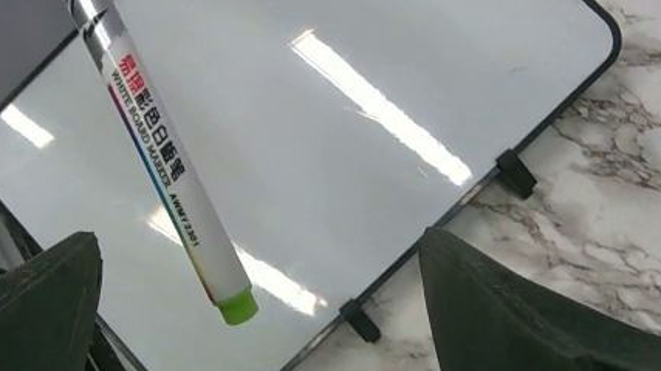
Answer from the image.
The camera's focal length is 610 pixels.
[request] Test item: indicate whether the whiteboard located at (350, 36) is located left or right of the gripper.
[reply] Hmm, right.
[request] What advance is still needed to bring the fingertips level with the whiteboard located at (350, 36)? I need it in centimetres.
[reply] Around 27.5 cm to go.
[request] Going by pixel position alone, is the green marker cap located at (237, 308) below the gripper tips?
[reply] Yes.
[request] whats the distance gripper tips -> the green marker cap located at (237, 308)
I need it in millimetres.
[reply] 16 mm.
